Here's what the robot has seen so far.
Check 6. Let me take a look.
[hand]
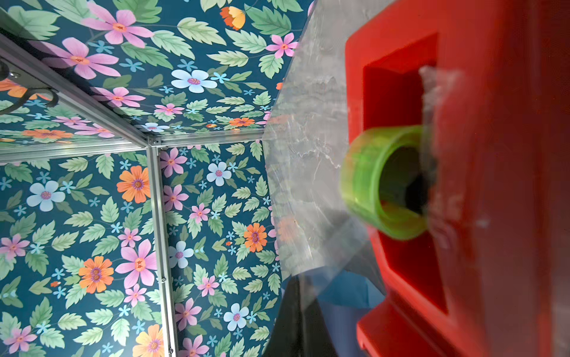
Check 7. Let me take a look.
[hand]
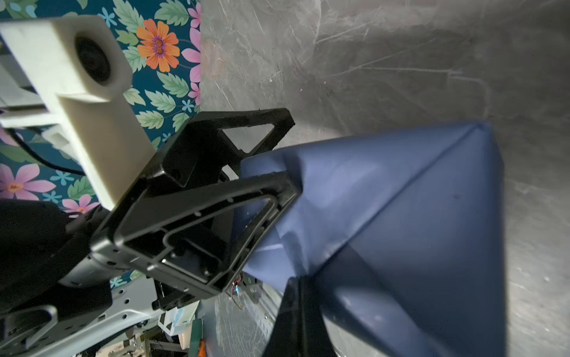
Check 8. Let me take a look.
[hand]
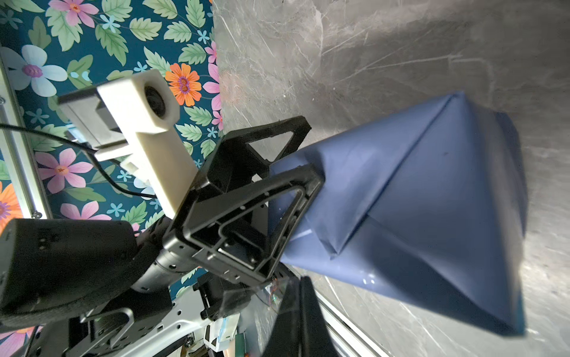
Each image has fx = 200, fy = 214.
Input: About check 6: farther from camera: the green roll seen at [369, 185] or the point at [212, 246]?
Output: point at [212, 246]
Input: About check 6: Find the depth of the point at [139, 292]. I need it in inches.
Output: 26.2
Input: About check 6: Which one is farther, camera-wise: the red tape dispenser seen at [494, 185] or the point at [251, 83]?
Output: point at [251, 83]
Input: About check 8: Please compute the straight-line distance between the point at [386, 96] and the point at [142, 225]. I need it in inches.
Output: 27.0
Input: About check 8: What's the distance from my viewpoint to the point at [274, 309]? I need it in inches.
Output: 19.0
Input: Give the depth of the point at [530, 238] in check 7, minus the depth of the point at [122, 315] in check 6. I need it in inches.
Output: -20.1
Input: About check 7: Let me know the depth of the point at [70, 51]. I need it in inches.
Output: 3.5
